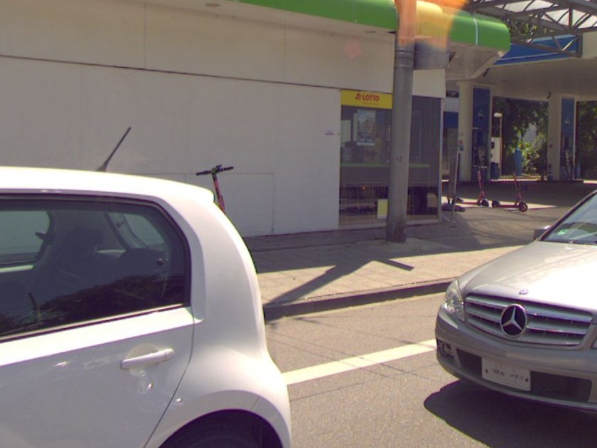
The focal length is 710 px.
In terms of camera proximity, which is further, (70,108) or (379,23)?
(379,23)

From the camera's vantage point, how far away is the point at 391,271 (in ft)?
30.5

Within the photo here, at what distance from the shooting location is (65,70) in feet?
30.2

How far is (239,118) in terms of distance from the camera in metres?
10.9

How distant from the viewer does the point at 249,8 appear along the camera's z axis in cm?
1011

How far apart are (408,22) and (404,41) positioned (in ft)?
1.01

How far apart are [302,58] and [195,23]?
79.4 inches

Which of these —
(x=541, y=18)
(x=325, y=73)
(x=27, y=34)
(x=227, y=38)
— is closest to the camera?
(x=27, y=34)

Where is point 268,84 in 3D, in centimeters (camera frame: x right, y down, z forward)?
(-48, -215, 1122)

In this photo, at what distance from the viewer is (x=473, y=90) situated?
32614 mm

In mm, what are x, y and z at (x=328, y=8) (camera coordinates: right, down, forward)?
(442, -3075, 10311)

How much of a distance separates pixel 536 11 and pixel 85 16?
14.9 m

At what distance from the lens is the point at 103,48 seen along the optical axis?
31.1ft

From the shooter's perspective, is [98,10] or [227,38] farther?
[227,38]

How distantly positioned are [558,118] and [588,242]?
35.0m

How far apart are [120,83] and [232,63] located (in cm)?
182

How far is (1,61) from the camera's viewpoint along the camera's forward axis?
8747 millimetres

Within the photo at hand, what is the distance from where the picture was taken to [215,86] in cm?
1062

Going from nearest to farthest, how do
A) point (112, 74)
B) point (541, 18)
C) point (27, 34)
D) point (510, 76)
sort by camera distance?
point (27, 34), point (112, 74), point (541, 18), point (510, 76)

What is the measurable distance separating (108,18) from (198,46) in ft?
4.62

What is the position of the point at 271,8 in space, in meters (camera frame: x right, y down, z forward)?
(-0.39, -2.96, 9.92)

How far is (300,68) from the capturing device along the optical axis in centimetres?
1154

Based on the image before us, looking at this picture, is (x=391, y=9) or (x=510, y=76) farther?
(x=510, y=76)
